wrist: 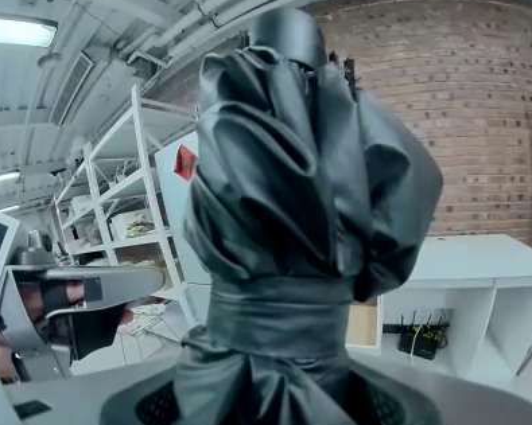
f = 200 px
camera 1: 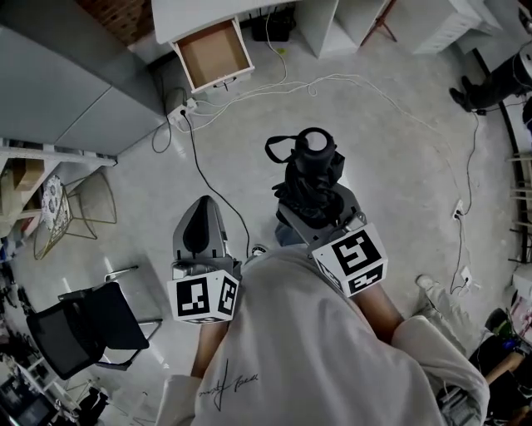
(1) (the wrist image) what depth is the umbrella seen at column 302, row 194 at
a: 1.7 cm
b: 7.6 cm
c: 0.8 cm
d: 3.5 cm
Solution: b
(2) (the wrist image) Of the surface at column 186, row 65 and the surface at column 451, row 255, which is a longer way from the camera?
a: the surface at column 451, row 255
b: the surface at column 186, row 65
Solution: b
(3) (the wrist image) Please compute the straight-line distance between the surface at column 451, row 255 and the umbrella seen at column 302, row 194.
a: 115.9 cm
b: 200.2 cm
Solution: a
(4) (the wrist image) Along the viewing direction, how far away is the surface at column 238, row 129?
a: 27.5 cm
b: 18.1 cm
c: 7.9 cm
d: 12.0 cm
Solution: c
